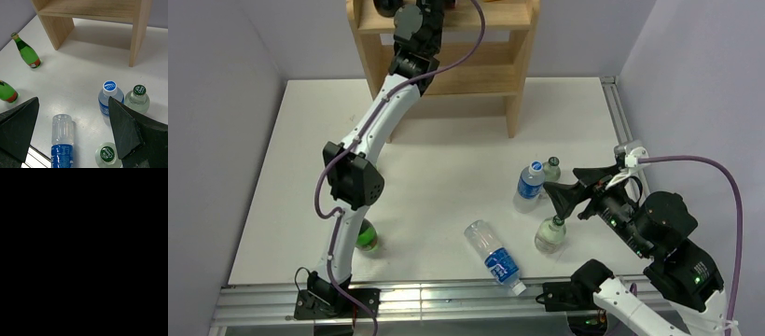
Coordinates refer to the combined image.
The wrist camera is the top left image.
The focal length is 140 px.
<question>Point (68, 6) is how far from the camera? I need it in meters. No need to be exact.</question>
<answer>0.51 meters</answer>
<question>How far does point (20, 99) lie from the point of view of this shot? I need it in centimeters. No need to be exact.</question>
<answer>59 centimeters</answer>
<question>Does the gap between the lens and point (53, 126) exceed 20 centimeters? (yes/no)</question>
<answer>Yes</answer>
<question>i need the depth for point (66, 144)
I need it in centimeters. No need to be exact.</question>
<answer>40 centimeters</answer>
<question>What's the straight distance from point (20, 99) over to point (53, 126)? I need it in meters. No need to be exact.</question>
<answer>0.24 meters</answer>
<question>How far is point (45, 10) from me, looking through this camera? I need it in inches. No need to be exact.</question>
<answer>21 inches</answer>
